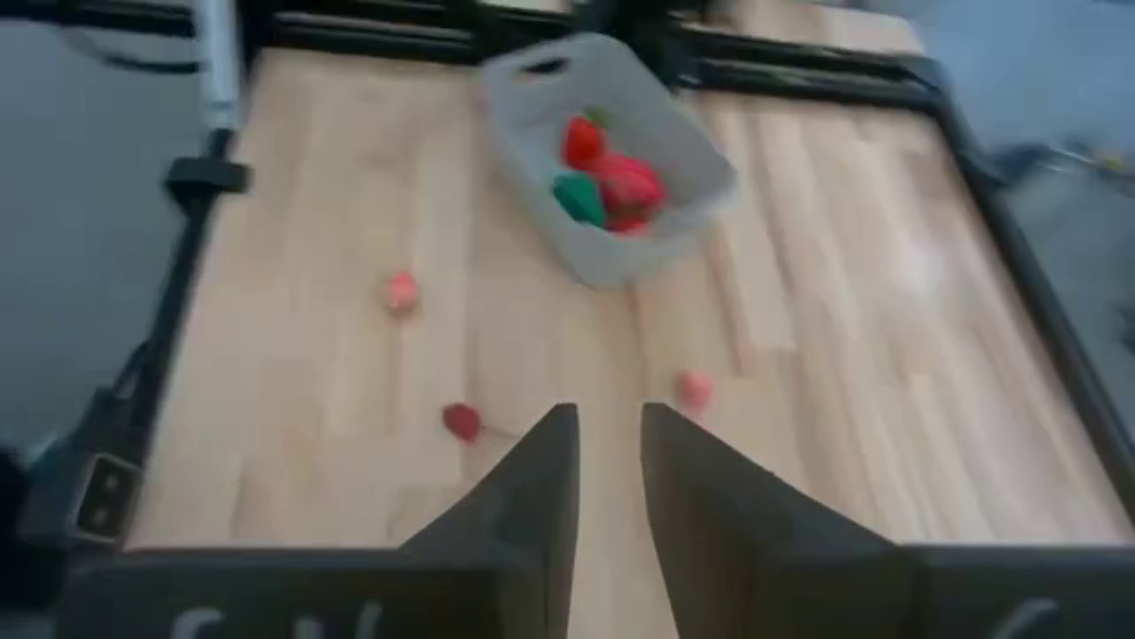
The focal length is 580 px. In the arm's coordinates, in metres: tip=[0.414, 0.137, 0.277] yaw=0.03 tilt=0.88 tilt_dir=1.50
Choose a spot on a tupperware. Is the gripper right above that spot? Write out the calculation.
Tupperware: at (610, 160)
Spot straight below the gripper: (519, 576)
Gap right in the picture ≈ 0.060 m
Gap up in the picture ≈ 0.316 m
Picture right, in the arm's axes = (cos(yaw), sin(yaw)) = (cos(0.03), sin(0.03)) = (1.000, 0.030)
Picture up, in the arm's axes = (-sin(yaw), cos(yaw)) = (-0.030, 1.000)
Move = gap right × picture right + gap up × picture up = 0.060 × (1.000, 0.030) + 0.316 × (-0.030, 1.000) = (0.051, 0.318) m
Goal = tip + move = (0.414, 0.137) + (0.051, 0.318) = (0.465, 0.455) m
Distance to move = √(0.051² + 0.318²) = 0.322 m
Lined up (within 0.02 m)? 0.322 ≥ 0.02, so no
